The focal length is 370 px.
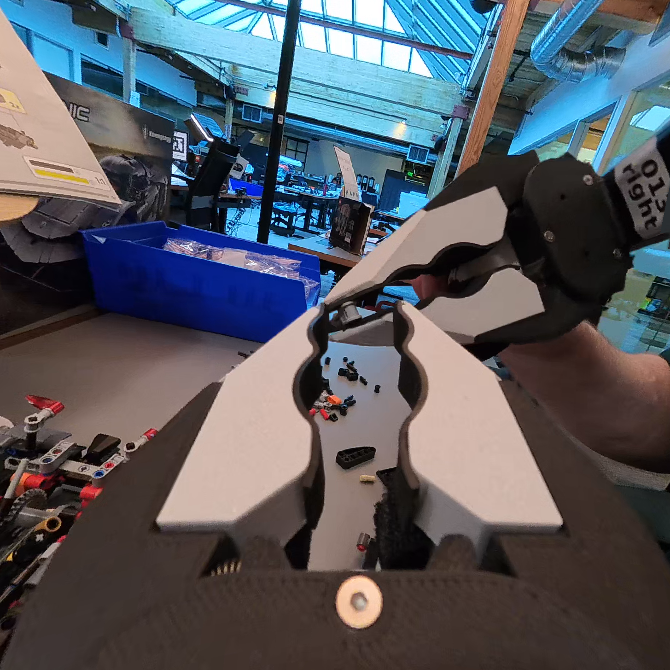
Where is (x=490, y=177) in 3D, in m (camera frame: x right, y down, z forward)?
(0.075, -0.074, 0.173)

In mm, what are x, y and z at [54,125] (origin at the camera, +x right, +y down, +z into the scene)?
(-225, -170, 326)

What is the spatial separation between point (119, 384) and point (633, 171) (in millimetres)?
425

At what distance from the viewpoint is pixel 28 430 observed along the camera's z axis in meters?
0.23

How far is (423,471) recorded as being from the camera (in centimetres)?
6.9

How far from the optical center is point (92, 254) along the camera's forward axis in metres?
0.49

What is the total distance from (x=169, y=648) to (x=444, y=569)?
1.47 inches

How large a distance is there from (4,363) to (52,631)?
423 mm

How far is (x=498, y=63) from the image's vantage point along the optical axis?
3.43 m

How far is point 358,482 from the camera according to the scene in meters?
0.31

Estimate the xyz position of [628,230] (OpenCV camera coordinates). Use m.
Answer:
(0.150, -0.053, 0.178)

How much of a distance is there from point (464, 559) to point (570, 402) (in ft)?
1.14

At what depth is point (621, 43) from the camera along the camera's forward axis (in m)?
3.73

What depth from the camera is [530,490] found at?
6.4cm

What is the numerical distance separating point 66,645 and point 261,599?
26mm

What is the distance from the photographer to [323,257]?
181.7 cm

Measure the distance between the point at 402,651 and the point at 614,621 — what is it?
1.19 inches

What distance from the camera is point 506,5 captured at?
3331 mm
